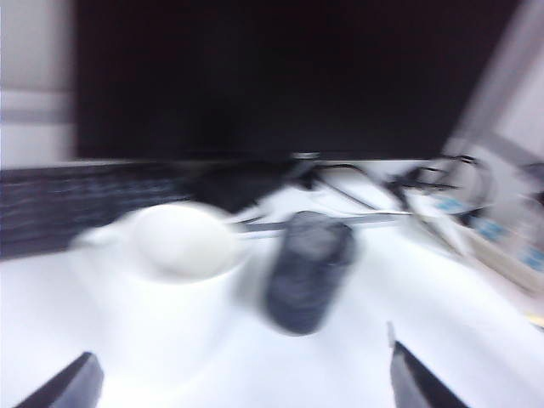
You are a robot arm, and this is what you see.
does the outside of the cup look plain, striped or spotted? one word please plain
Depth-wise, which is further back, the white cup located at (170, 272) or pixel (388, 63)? Pixel (388, 63)
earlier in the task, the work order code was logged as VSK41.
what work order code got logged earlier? the work order code was VSK41.
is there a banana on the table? no, there's no banana
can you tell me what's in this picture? it's a blurry view of a white desk with a white cup, a small dark cylinder-like object, some cables, a black keyboard-like thing and a big dark screen behind them, with gripper tips at the bottom edge.
